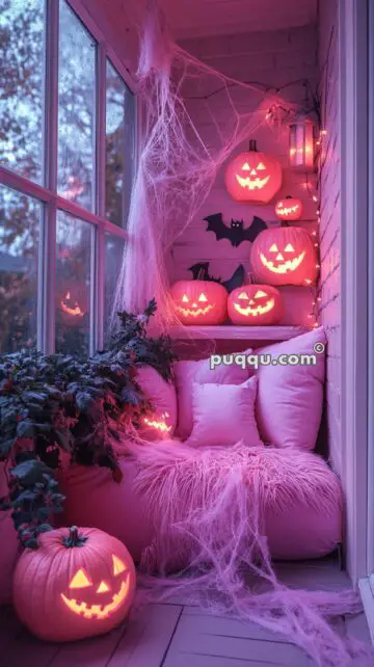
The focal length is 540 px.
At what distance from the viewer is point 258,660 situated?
1.34 metres

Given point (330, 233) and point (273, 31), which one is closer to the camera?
point (330, 233)

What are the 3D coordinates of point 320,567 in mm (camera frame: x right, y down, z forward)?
(465, 817, 1871)

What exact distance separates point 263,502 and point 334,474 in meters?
0.33

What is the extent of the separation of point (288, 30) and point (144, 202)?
143cm

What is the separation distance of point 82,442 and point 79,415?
88 millimetres

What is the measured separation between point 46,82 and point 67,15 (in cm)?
44

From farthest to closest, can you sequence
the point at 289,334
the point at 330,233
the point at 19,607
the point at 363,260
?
the point at 289,334, the point at 330,233, the point at 363,260, the point at 19,607

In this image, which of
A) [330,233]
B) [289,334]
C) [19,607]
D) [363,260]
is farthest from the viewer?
[289,334]

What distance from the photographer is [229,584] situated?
164cm

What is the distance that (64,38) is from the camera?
2.10 meters

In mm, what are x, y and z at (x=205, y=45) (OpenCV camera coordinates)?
(109, -1733, 3227)

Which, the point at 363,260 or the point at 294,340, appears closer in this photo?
the point at 363,260

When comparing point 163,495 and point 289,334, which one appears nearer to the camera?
point 163,495

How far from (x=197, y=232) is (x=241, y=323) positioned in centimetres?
66

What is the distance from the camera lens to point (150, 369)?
2.47 m

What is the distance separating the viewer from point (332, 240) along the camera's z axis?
2188 millimetres

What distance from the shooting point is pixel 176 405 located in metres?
2.60

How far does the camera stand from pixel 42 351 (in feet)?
5.99

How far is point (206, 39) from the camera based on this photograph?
127 inches

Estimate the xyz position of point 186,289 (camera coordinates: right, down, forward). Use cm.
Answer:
(0, -24, 292)

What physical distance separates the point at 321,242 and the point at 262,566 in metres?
1.67

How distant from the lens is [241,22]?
123 inches
